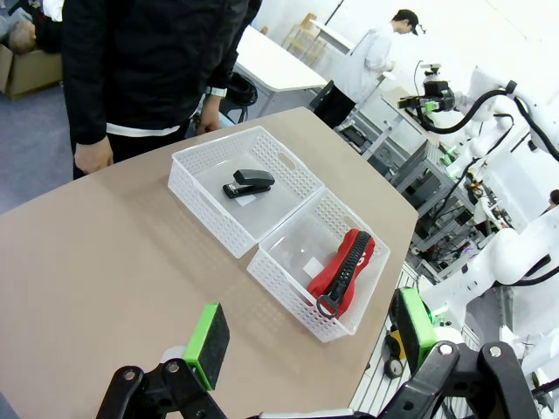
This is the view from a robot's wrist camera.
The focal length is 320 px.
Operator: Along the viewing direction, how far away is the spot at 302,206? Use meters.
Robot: The spot at 302,206 sits about 0.617 m away.
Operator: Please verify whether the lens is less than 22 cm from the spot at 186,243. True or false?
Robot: false
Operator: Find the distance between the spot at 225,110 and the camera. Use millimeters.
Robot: Approximately 1959 mm.
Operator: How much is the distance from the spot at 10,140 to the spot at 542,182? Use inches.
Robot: Around 178.4 in.
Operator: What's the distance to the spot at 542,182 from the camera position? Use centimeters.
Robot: 253.9 cm or so.
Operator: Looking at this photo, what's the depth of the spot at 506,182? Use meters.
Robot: It's about 2.280 m away.
